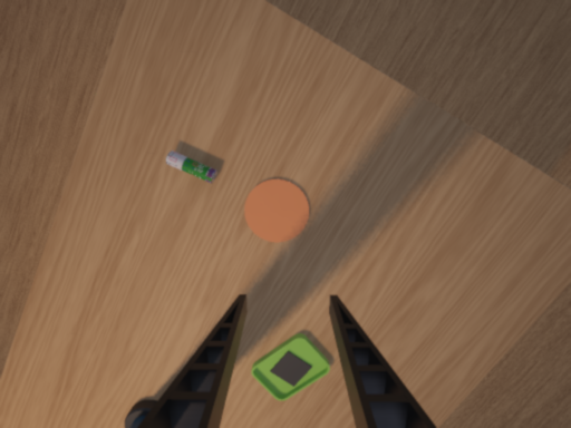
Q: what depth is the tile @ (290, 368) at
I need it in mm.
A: 469
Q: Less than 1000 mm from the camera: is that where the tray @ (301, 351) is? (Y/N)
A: Y.
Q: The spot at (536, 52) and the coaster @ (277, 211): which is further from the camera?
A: spot at (536, 52)
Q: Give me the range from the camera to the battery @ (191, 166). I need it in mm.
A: 372
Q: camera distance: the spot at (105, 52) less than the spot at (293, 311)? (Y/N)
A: N.
